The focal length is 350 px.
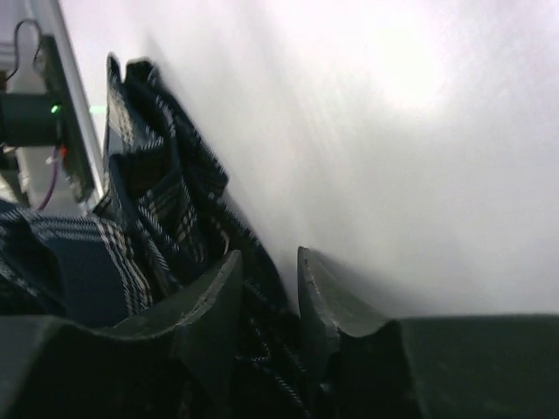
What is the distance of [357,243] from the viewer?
0.13 m

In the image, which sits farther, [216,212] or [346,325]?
[216,212]

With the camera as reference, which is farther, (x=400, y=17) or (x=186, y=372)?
(x=400, y=17)

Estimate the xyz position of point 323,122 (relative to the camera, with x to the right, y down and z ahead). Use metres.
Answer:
(0.016, -0.035, 0.133)

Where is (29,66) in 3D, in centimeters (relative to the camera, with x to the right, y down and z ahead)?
(-39.5, -22.8, 53.5)

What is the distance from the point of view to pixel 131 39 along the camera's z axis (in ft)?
0.81

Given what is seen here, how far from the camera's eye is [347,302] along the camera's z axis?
0.09 metres

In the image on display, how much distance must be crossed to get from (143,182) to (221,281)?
0.302 feet

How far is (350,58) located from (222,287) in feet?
0.29

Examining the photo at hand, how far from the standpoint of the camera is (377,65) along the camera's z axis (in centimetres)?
11.2

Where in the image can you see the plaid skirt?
(149,219)

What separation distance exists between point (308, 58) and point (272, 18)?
28mm

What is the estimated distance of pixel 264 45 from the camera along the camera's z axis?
14.9cm

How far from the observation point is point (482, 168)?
0.311 ft

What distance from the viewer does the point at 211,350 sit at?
0.262 ft

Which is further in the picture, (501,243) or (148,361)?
(501,243)

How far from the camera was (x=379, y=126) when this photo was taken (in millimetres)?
116
